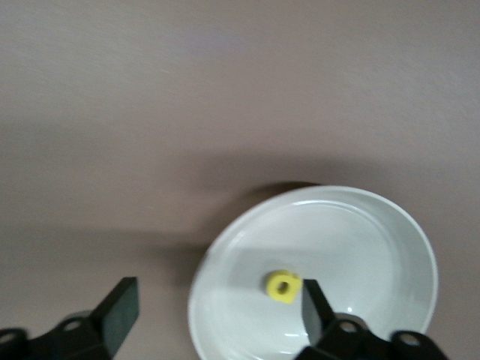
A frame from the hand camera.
Tell me whether the beige plate seen at (375, 217) is left or right of the end effector.
Answer:
right
From the fingertips, how far forward (along the gripper axis) is the beige plate seen at (375, 217)? In m, please.
Answer:
0.07 m
In the wrist image, what vertical offset does the beige plate seen at (375, 217) have from the end effector's pointing axis? In m, please.
Answer:
0.02 m up
